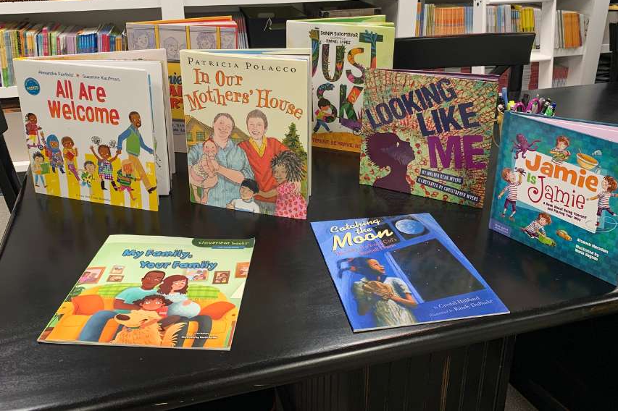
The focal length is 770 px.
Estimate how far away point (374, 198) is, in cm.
126.0
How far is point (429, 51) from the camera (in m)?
1.821
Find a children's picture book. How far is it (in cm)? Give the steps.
Pixel: (156, 294)
Edge pixels: (45, 327), (246, 276)
Size in pixels = sqrt((246 - 45)^2 + (327 - 276)^2) = 207 px
Physical size: about 27.8 cm
Distance = focal length * physical size / size in pixels = 770 * 27.8 / 207 = 103.4 cm
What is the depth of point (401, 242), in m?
1.132
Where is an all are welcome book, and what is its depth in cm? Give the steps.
Pixel: (98, 126)
Edge pixels: (39, 58), (156, 209)
Size in pixels = sqrt((156 - 39)^2 + (209 - 58)^2) = 191 px
Physical size: about 30.5 cm
Distance = focal length * physical size / size in pixels = 770 * 30.5 / 191 = 123.0 cm
